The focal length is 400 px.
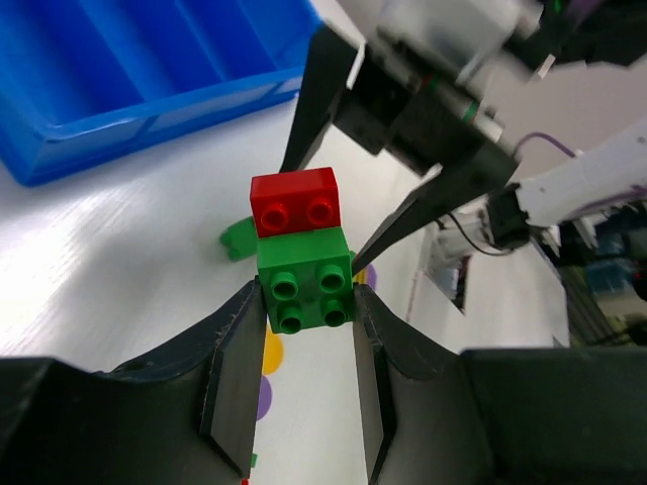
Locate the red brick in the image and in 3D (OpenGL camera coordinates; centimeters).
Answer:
(295,200), at (-1.1, 1.5, -14.2)

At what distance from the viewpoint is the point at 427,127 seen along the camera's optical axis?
0.693ft

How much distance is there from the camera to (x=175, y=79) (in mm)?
377

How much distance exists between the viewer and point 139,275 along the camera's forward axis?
31.0 cm

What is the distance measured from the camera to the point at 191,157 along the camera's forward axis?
37.7 centimetres

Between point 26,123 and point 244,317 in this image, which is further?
point 26,123

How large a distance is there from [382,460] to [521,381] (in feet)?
0.18

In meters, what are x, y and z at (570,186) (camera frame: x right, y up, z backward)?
(0.306, 0.071, -0.494)

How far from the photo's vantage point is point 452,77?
0.618 ft

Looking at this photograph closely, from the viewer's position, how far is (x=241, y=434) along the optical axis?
0.10m

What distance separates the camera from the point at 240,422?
0.10 m

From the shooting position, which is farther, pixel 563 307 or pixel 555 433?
pixel 563 307

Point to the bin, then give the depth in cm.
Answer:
(153,113), 26.8 cm

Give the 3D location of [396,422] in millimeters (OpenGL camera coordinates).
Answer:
(10, -27, -59)

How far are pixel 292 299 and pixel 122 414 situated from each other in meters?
0.09

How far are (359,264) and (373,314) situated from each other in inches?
5.95

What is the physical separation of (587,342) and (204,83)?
4.22 metres

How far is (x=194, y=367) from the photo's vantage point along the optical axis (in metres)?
0.07
